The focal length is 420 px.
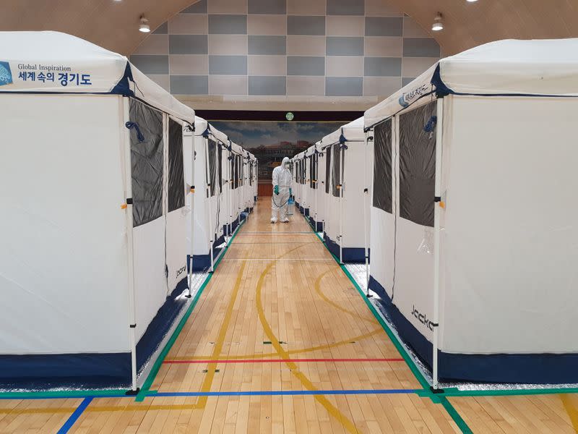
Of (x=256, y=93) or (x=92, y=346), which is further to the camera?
(x=256, y=93)

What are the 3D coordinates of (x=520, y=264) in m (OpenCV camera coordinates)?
(1.57, 0.32, 2.85)

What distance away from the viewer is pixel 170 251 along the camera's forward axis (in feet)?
13.2

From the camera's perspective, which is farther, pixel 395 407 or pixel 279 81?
pixel 279 81

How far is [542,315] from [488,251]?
2.03 feet

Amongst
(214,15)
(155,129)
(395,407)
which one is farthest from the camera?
(214,15)

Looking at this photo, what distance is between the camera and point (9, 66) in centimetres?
254

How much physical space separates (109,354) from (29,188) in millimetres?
1223

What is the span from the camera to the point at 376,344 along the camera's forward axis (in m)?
3.69

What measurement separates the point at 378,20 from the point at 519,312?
51.0ft

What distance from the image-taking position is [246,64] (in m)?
16.2

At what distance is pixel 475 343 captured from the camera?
9.50 ft

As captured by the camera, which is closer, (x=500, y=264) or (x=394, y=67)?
(x=500, y=264)

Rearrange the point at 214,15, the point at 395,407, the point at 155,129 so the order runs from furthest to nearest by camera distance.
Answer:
the point at 214,15 → the point at 155,129 → the point at 395,407

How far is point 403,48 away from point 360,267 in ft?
42.0

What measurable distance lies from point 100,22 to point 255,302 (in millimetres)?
11565

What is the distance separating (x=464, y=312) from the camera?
113 inches

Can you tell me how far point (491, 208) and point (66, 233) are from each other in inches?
111

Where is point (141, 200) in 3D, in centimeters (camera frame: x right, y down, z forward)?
(-112, -13, 320)

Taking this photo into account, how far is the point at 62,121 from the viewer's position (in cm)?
268

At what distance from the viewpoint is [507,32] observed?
1212 cm

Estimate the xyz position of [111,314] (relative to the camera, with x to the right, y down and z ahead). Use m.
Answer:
(-1.20, 0.66, 2.85)

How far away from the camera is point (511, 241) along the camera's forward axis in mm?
2826
